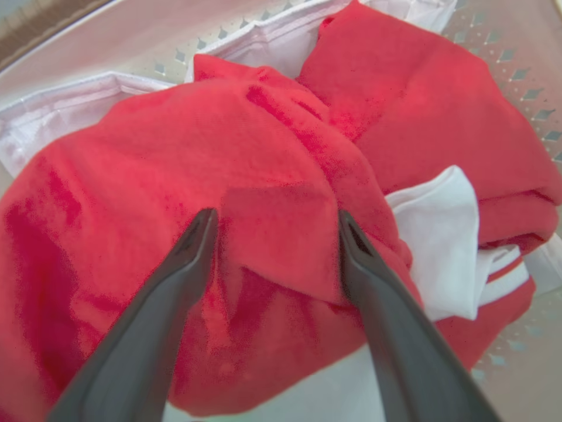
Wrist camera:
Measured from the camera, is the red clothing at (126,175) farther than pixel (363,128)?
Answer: no
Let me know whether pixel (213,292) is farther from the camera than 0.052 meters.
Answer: yes
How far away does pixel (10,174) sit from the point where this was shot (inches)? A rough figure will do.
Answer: Somewhere near 4 inches.
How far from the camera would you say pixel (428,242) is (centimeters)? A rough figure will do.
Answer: The camera is 12 centimeters from pixel (428,242).
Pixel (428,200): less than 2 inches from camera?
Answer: no
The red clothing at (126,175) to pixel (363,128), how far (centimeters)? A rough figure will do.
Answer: Looks like 11 centimeters.
